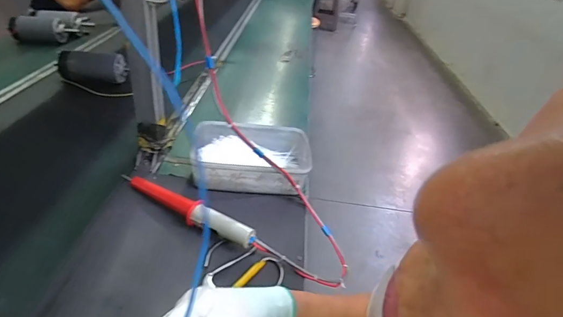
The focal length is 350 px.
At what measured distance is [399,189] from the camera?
198.7 centimetres

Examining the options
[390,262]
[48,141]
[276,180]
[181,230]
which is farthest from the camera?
[390,262]

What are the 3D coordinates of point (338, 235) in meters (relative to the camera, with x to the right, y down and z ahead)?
(0.262, 0.353, 1.622)

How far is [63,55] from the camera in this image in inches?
35.89

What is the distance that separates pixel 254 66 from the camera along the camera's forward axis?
48.73 inches

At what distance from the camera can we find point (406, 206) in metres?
1.85

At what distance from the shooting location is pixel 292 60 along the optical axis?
1311 mm

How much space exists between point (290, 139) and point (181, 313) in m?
0.50

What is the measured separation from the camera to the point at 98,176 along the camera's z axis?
646 mm

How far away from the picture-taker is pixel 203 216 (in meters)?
0.54

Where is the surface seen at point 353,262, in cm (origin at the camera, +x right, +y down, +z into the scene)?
(30.6, 44.5, 151.7)

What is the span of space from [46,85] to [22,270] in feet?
2.19

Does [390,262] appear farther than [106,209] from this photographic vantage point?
Yes

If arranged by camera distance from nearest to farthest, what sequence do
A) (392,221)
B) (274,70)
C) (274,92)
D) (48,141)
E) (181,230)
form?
(181,230) < (48,141) < (274,92) < (274,70) < (392,221)

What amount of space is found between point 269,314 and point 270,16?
1846 mm

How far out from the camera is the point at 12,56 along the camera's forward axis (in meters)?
1.12

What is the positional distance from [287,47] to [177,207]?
0.97 meters

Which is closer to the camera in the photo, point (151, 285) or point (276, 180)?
point (151, 285)

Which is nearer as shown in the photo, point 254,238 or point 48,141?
point 254,238

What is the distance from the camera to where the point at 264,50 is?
53.24 inches

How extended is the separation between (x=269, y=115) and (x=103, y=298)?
575mm

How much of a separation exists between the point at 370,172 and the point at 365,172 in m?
0.03

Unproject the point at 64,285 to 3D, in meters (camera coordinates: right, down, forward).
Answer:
(-0.296, 0.173, 0.467)
